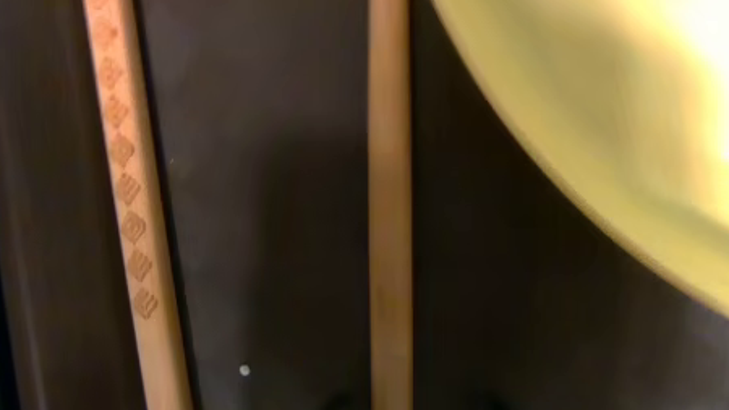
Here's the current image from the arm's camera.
Range to the spot at <700, 57>?
A. 7.9 cm B. 17.0 cm C. 36.3 cm
Answer: A. 7.9 cm
Does the gap between the lens and the spot at <449, 347> exceed 6 cm?
A. No B. Yes
Answer: B. Yes
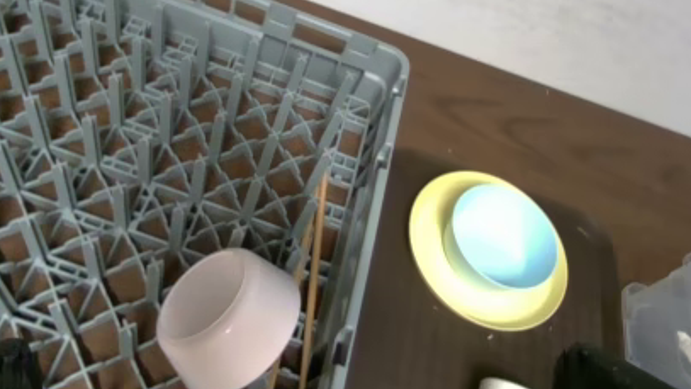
Range to the spot at <438, 359>?
A. 20.8 cm B. 12.7 cm C. 55.5 cm D. 34.0 cm
Answer: C. 55.5 cm
Does the gap between the lens and the spot at <586, 22> exceed 40 cm?
A. Yes B. No
Answer: A. Yes
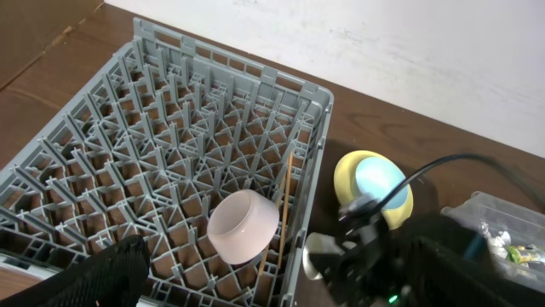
Range to the spot at <298, 131>?
A. 64.1 cm B. 131.7 cm C. 91.8 cm
Answer: A. 64.1 cm
Does the gap between the lens and the spot at <189, 98> exceed 100 cm?
A. Yes B. No
Answer: B. No
